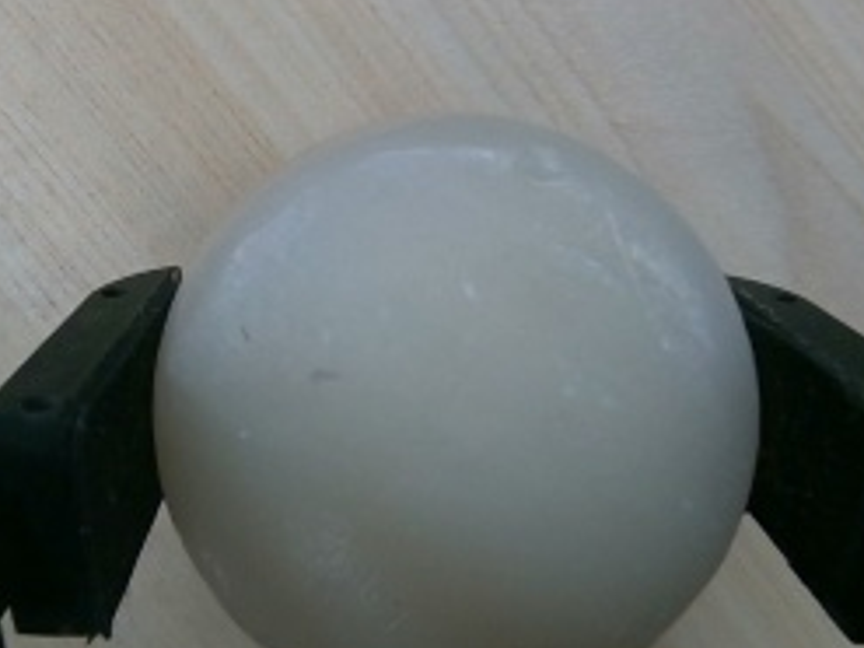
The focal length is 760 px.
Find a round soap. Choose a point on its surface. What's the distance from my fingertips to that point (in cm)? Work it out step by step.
Where the fingertips would meet: pixel (429, 317), depth ≈ 11.2 cm
Round soap: pixel (456, 380), depth ≈ 7.2 cm
Forward = object depth - fingertip depth = 7.2 - 11.2 = -4.0 cm
Right of the fingertips ≈ -0.1 cm
Down from the fingertips ≈ 0.4 cm
Total distance = √(forward² + right² + down²) = √((-4.0)² + (-0.1)² + 0.4²) = 4.0 cm
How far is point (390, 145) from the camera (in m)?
0.077
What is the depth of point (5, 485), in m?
0.067
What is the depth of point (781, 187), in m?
0.132
